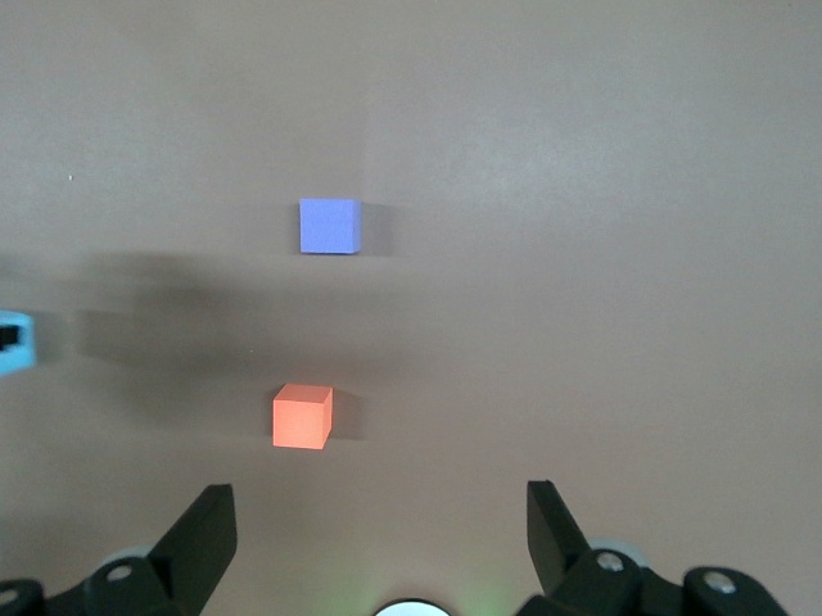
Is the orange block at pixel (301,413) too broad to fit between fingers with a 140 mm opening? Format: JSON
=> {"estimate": false}
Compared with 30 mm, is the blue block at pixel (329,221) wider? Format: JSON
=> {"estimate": true}
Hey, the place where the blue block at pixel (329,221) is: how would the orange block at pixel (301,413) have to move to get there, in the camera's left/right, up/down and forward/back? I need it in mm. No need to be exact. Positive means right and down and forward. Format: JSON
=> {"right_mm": 42, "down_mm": -225, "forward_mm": -47}
